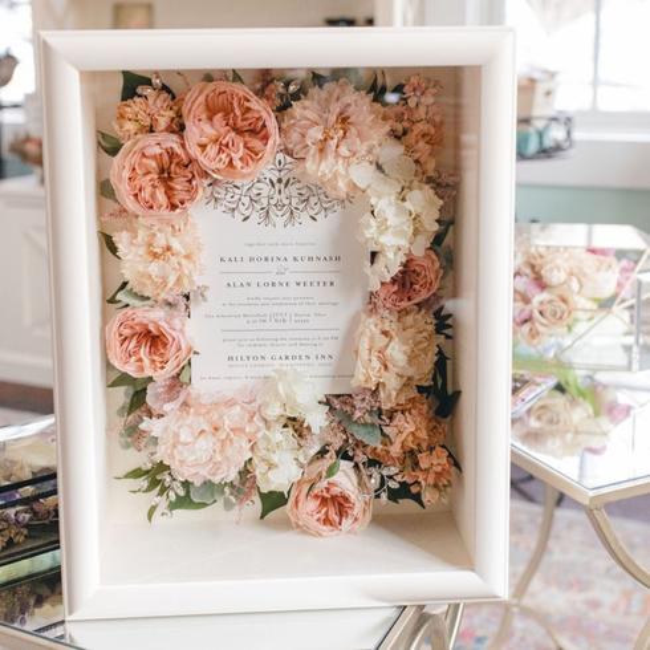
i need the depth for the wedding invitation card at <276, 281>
~112 centimeters
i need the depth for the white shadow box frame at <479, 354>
~107 centimeters
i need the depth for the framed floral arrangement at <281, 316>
~112 centimeters
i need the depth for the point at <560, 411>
~146 centimeters
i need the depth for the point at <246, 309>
~112 centimeters
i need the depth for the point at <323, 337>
~112 centimeters
